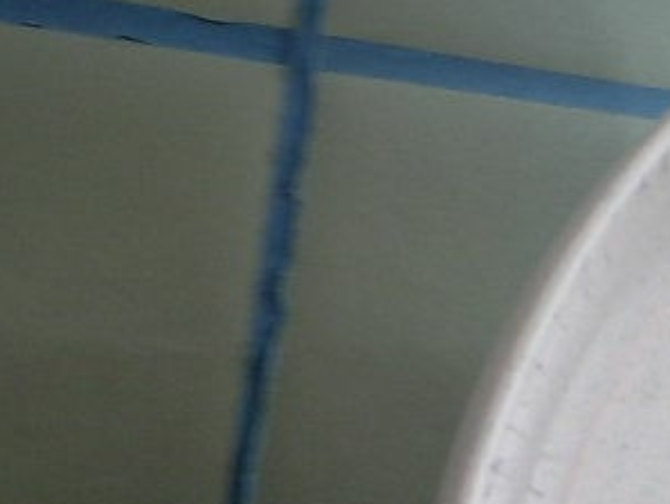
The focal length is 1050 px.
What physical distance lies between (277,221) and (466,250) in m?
0.062

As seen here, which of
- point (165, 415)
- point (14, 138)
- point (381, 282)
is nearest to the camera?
point (14, 138)

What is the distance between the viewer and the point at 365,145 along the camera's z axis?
296mm

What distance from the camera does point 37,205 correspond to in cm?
26.1

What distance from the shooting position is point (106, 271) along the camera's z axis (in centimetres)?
27.0

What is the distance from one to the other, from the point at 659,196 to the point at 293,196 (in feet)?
0.393

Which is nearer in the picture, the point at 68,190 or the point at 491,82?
the point at 68,190

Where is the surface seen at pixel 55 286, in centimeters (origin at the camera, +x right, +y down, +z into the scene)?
(-7.0, 0.9, 26.5)

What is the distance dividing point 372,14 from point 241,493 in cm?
13.7

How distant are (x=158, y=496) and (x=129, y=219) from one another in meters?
0.073

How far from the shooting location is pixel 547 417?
7.64 inches

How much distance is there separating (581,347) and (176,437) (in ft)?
0.416

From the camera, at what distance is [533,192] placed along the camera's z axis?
0.322 metres

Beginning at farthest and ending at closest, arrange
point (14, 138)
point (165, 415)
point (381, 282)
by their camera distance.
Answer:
point (381, 282), point (165, 415), point (14, 138)

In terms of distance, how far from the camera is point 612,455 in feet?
0.660

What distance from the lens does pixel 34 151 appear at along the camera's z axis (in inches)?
10.20

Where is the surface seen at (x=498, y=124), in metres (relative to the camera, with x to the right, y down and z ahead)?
(0.049, -0.038, 0.314)

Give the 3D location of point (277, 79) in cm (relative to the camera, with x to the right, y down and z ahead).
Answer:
(-1.6, -4.7, 28.3)

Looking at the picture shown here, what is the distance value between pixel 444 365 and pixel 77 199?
4.67 inches

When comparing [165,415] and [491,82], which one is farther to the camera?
[491,82]

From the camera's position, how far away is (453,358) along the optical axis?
31.5 cm

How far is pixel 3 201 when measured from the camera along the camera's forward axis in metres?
0.257

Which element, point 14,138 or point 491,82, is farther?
point 491,82
